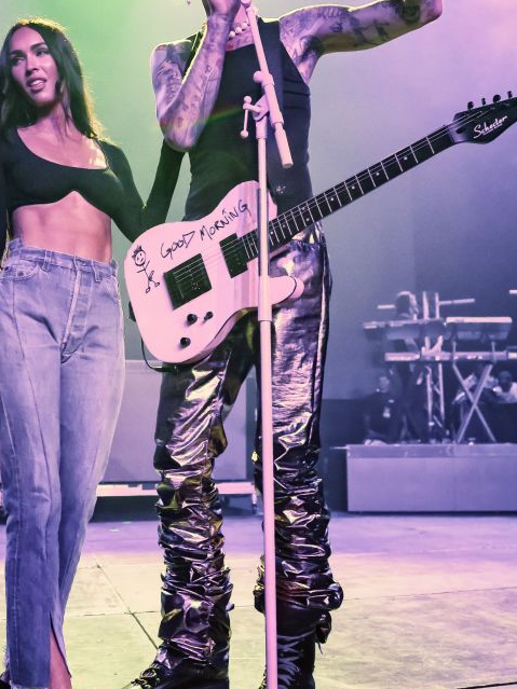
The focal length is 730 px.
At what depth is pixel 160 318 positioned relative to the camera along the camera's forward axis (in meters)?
1.86

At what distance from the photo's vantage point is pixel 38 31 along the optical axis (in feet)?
6.74

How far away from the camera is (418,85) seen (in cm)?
943

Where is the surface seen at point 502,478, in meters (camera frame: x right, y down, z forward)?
(2.23, 1.22, 6.84)

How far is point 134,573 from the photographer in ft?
12.9

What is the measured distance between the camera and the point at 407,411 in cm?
826

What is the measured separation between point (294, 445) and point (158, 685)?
652 millimetres

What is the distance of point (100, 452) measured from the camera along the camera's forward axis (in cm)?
196

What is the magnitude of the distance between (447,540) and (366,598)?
201cm

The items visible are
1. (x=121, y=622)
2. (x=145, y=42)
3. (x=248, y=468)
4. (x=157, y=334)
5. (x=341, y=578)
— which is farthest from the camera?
(x=145, y=42)

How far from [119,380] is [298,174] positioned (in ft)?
2.45

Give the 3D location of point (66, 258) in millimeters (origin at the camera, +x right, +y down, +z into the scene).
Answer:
(-509, -229, 1911)

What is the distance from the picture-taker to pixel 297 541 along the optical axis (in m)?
1.83

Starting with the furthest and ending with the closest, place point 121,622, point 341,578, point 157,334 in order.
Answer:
1. point 341,578
2. point 121,622
3. point 157,334

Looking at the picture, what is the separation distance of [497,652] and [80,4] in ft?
26.6

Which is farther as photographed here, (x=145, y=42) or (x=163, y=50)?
(x=145, y=42)

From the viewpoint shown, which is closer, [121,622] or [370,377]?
[121,622]

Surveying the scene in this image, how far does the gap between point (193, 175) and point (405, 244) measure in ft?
25.2

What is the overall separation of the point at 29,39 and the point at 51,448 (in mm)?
1164

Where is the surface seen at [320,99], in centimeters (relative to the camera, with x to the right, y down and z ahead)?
(78, -311, 909)

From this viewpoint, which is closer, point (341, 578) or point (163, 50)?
point (163, 50)

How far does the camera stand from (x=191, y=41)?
206 centimetres

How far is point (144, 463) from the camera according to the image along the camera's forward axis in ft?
21.5
